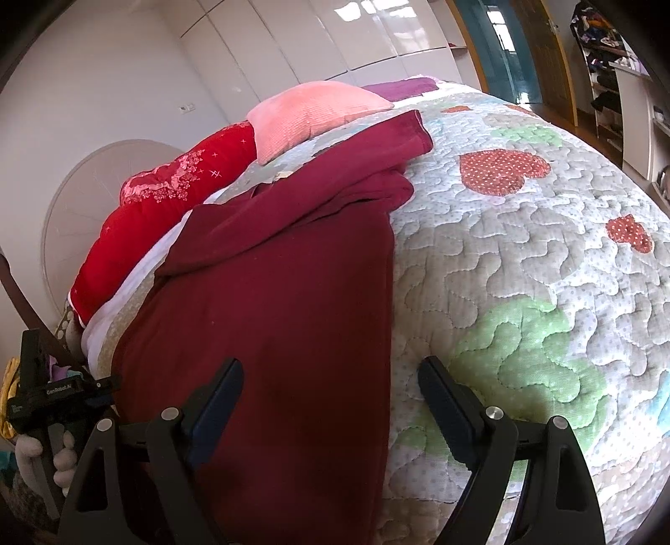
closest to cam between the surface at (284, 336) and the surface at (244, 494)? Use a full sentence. Between the surface at (244, 494) and the surface at (284, 336), the nearer to the camera turns out to be the surface at (244, 494).
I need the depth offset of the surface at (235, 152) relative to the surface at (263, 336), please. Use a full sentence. The surface at (235, 152) is more remote from the camera than the surface at (263, 336) by 56.2 centimetres.
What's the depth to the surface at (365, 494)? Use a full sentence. From the viewpoint of this photo, the surface at (365, 494) is 7.9 centimetres away.
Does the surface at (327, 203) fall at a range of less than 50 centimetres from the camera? Yes.
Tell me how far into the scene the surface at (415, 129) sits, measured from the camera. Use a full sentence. The distance from the camera to the surface at (415, 129) is 17.9 centimetres.
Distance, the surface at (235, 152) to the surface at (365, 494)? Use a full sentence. In the real scene, the surface at (235, 152) and the surface at (365, 494) are separated by 90.0 centimetres, point to point.
